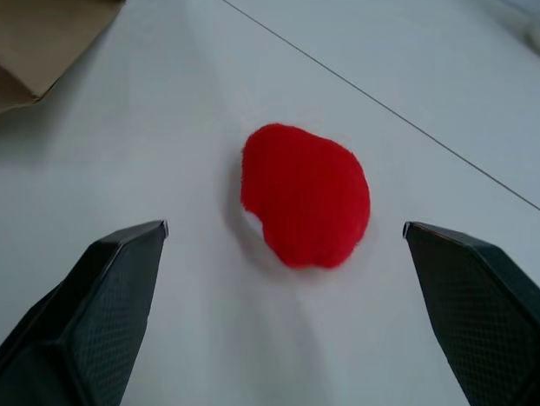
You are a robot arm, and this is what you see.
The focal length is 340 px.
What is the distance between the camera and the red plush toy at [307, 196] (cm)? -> 15.4
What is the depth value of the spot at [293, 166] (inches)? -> 6.4
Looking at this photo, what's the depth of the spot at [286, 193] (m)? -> 0.155
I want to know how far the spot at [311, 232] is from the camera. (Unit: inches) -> 6.0
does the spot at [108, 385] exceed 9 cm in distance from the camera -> no
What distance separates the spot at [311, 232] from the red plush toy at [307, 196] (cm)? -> 1.6
